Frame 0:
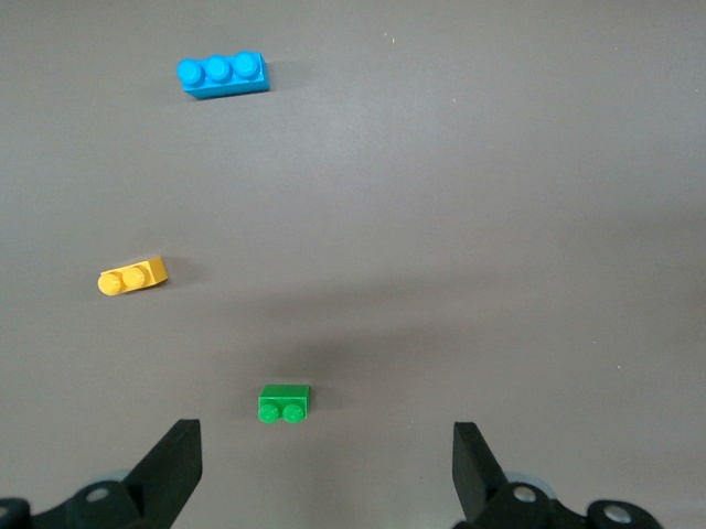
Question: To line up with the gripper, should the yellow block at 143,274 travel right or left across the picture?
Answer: Right

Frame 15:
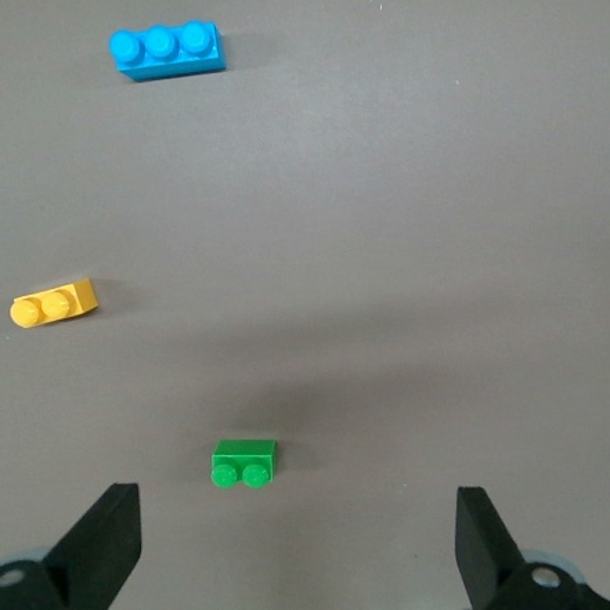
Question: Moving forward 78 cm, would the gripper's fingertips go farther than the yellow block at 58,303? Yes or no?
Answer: Yes

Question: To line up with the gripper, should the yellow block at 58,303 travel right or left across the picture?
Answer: Right

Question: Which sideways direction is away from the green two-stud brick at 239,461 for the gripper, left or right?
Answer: Right

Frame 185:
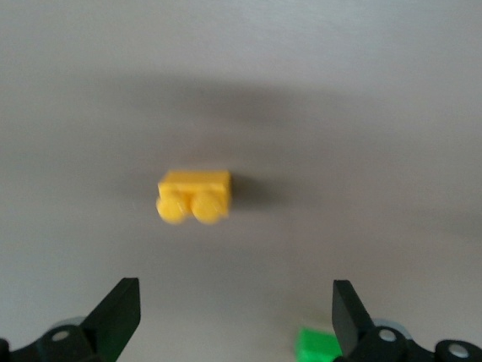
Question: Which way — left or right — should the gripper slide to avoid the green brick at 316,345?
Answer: Left

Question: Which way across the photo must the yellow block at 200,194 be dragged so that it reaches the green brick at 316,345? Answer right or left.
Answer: Right

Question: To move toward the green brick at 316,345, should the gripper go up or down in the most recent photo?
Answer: Down

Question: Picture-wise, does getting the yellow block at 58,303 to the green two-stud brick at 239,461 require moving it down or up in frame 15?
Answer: Down

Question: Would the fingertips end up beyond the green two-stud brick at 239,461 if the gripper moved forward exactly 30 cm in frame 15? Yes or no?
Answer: No

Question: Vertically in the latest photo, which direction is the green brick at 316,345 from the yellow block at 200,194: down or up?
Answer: Down

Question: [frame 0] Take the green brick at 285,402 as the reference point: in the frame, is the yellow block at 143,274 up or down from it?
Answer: Up

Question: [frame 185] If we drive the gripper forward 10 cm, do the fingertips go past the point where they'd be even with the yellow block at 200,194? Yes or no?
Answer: No

